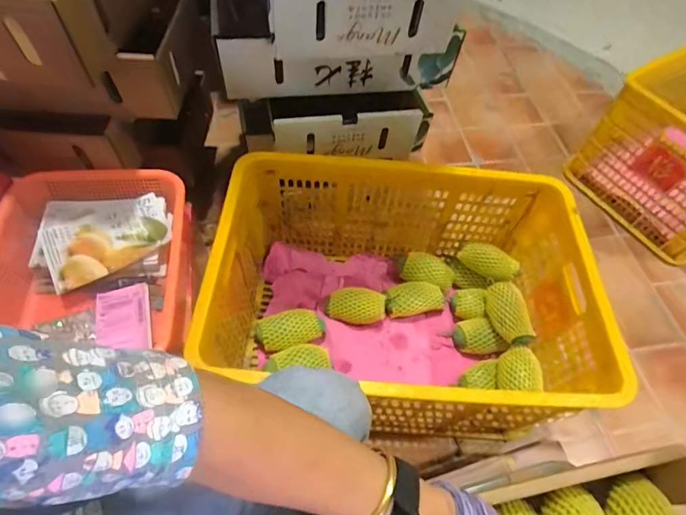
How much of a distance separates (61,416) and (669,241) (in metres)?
1.296

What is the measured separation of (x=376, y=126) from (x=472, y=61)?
0.782 metres

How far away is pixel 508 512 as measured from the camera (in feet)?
1.346

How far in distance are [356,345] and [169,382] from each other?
2.200ft

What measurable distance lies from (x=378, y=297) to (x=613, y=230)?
0.755 m

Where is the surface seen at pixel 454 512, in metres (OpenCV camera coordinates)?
(0.081, 0.184, 0.287)

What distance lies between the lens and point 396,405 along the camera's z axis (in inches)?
23.57

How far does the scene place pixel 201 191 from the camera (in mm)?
1012

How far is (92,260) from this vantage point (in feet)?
2.185

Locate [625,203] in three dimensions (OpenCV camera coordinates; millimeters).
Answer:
(778, -148, 1094)

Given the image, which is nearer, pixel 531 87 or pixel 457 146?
pixel 457 146

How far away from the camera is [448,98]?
1.289 m

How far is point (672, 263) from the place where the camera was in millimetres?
1037

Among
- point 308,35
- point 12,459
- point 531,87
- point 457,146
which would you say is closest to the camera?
point 12,459

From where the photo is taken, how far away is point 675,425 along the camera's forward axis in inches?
32.12

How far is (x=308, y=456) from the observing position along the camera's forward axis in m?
0.244

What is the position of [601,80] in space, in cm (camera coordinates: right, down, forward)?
(94.2, -64.4, 144.9)

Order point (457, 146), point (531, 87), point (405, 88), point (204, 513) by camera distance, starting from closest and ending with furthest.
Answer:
point (204, 513)
point (405, 88)
point (457, 146)
point (531, 87)

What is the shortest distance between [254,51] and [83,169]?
37.9 cm

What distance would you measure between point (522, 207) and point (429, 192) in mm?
195

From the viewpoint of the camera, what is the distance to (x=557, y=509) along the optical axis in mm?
406

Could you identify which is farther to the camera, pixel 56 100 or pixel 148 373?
pixel 56 100

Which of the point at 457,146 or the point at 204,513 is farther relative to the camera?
the point at 457,146
